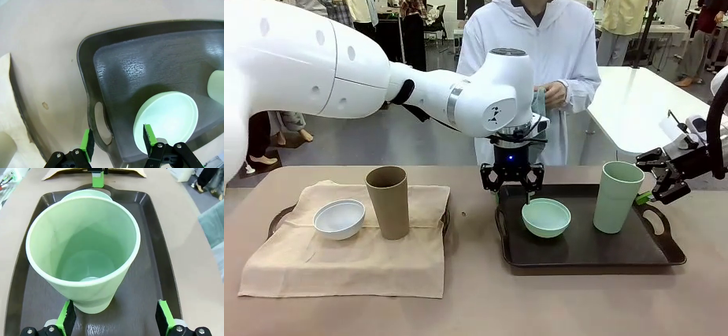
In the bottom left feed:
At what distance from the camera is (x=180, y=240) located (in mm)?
325

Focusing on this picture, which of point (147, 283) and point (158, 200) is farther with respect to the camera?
point (158, 200)

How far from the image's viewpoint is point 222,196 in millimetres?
2149

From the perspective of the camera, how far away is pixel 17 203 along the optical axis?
0.380 meters

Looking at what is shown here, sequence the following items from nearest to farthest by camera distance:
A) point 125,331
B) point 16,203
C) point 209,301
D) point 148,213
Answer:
point 125,331 < point 209,301 < point 148,213 < point 16,203

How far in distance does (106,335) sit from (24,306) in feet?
0.498

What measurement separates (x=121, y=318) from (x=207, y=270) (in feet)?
0.710

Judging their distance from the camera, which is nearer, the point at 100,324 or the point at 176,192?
the point at 100,324

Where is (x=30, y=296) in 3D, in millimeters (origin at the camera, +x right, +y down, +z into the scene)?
(-145, 78, 232)

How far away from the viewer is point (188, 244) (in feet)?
1.055

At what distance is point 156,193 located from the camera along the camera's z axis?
0.424m

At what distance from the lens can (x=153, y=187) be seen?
0.443m

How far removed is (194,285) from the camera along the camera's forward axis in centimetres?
26.4

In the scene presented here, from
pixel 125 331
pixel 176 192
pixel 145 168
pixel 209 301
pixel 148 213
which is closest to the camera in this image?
pixel 125 331

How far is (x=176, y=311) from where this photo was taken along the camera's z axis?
214 millimetres

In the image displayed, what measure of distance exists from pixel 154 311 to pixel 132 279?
7.0 centimetres

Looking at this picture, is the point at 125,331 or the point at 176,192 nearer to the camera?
the point at 125,331

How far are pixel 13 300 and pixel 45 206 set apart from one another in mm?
247

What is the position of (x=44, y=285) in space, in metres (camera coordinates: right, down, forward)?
(-0.122, 0.059, 0.246)

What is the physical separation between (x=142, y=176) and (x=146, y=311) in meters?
0.448

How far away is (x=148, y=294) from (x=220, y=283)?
0.178 m

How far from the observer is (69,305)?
0.118 m

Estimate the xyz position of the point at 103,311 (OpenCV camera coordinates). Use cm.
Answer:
(-1.4, 9.5, 22.9)
